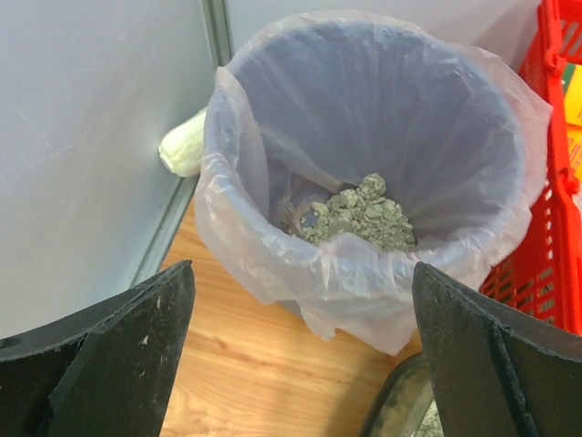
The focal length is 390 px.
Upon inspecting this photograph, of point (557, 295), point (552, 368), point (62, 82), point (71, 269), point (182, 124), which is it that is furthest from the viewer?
point (182, 124)

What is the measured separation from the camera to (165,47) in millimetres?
529

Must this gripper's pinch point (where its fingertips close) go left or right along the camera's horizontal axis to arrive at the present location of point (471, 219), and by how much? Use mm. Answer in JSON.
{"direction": "right", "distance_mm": 134}

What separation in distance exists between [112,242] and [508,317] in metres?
0.51

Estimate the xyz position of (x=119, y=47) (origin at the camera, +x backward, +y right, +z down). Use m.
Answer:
(-0.435, -0.187, -0.186)

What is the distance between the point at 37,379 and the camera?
0.06 metres

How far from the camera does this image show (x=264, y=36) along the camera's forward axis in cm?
33.7

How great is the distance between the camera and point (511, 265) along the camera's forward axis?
0.42m

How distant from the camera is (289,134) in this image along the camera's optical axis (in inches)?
16.42

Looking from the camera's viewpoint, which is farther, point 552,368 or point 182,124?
point 182,124

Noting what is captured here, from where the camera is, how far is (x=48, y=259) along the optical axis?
0.41m

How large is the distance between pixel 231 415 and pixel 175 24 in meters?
0.50

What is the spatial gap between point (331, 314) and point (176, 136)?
0.40m

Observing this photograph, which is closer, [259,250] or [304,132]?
[259,250]

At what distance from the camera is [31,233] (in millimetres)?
375

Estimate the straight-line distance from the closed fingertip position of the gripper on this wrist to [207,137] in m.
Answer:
0.17

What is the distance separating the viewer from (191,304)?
5.76 inches

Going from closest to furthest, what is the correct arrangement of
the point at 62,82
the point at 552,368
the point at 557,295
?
the point at 552,368 → the point at 557,295 → the point at 62,82

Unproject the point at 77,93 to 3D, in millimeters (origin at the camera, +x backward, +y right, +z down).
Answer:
(-393, -210, -123)

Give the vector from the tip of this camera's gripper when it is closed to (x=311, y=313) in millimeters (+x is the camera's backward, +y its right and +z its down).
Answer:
(-112, 9, 44)

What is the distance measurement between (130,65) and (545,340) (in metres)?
0.50

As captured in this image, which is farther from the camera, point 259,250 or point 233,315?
point 233,315

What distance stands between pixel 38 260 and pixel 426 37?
42.6 cm

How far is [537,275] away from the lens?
13.87 inches

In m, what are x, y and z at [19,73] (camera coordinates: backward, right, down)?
(-0.324, -0.219, -0.117)

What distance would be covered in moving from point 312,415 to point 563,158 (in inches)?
14.67

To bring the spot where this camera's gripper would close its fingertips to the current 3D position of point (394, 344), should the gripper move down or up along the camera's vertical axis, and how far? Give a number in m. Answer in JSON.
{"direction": "down", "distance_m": 0.084}
